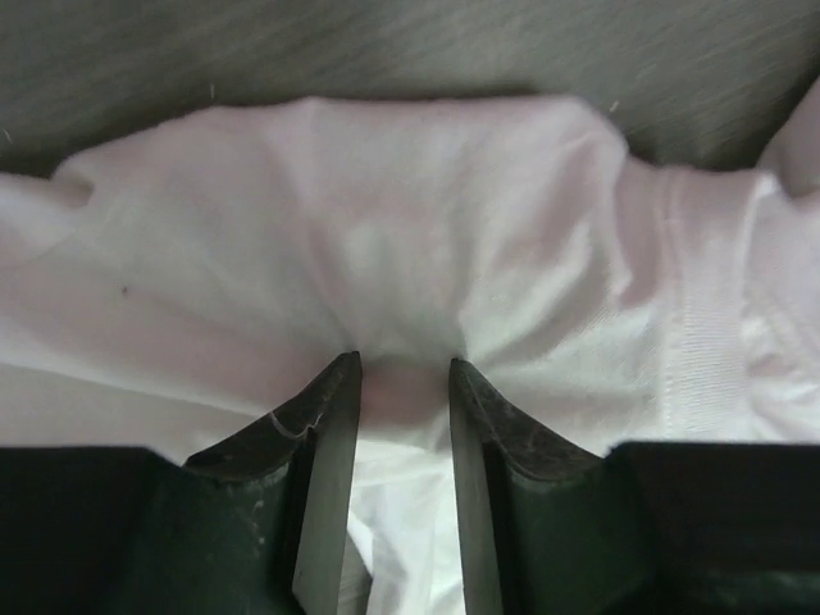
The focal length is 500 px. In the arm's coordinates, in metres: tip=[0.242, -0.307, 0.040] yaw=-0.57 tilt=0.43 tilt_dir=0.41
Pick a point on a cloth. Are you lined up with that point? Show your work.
Cloth: at (203, 256)
Where the gripper would land: (402, 366)
Offset right in the image ≈ -0.052 m
Offset up in the image ≈ 0.036 m
Image right, in the arm's axes = (cos(yaw), sin(yaw)) = (cos(-0.57), sin(-0.57)) = (0.842, -0.540)
Image up, in the arm's axes = (-sin(yaw), cos(yaw)) = (0.540, 0.842)
Move = offset right × image right + offset up × image up = -0.052 × (0.842, -0.540) + 0.036 × (0.540, 0.842) = (-0.024, 0.058) m
Goal = tip + move = (0.242, -0.307) + (-0.024, 0.058) = (0.218, -0.249) m
Distance to move = √((-0.024)² + 0.058²) = 0.063 m
Lined up (within 0.02 m)? 0.063 ≥ 0.02, so no
